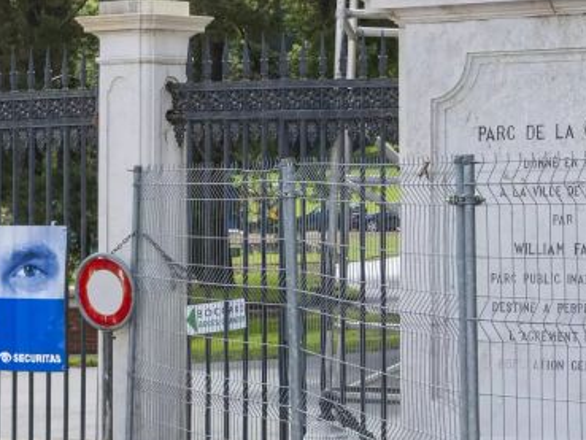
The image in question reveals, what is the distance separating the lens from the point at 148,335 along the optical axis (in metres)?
12.2

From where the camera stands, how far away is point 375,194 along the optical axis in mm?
11940

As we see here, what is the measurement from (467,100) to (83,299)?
9.24 ft

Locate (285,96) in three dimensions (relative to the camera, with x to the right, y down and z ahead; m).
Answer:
(-0.04, -0.67, 11.80)

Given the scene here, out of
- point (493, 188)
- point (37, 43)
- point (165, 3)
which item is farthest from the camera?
point (37, 43)

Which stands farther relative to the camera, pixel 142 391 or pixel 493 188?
pixel 142 391

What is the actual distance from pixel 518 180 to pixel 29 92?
3775mm

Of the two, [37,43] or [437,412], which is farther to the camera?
[37,43]

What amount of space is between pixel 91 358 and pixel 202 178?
1194 centimetres

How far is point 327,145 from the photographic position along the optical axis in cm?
1195

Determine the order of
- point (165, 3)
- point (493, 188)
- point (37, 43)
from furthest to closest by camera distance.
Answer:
1. point (37, 43)
2. point (165, 3)
3. point (493, 188)

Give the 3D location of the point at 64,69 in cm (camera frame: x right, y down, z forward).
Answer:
(-131, -86, 1238)

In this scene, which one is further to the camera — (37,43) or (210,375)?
(37,43)

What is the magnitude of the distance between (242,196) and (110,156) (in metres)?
1.41

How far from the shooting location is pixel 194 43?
29.3m

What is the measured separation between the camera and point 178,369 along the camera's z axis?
12.1 meters

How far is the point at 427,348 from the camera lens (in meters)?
10.3

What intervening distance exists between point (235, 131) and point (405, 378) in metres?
2.44

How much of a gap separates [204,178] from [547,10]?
7.99ft

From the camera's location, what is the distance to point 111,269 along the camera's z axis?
12075mm

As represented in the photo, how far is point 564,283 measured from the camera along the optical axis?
10.1 meters

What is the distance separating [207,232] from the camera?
11829mm

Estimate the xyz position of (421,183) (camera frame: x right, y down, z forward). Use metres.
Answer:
(0.54, -0.15, 9.23)
